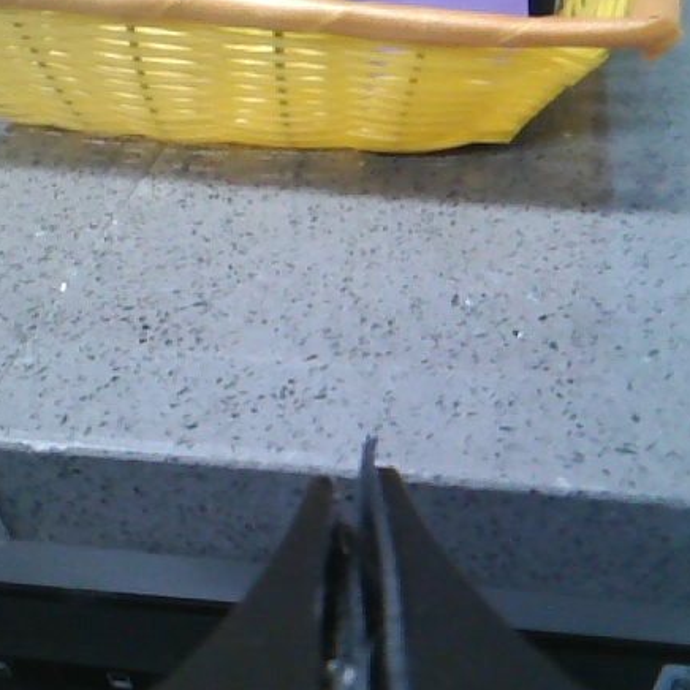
Operator: Is the yellow basket @ [235, 72] beyond where the jaws end up after a 34 cm advance along their pointing direction?
A. Yes
B. No
Robot: B. No
Operator: Gripper needs to face the yellow basket @ [235, 72]. What's the shift across and up/down?
A. right 3.7 cm; down 5.8 cm
B. right 3.7 cm; up 5.8 cm
C. left 3.7 cm; down 5.8 cm
D. left 3.7 cm; up 5.8 cm
Robot: D. left 3.7 cm; up 5.8 cm
